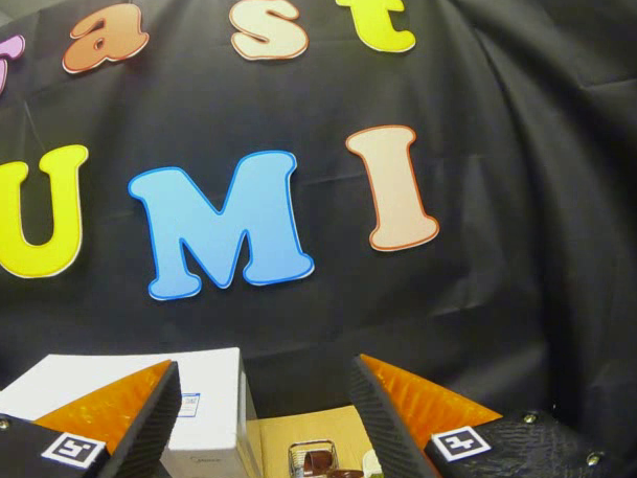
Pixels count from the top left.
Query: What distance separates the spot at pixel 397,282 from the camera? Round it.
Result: 29 in.
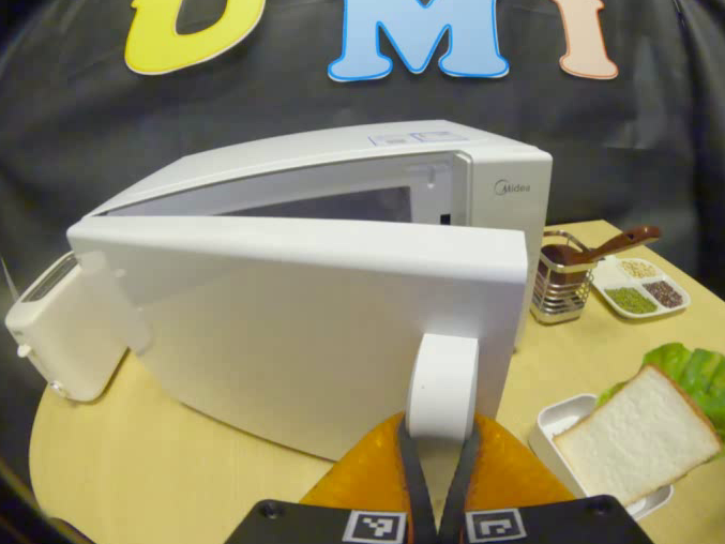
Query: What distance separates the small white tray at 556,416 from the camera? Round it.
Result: 11 in.
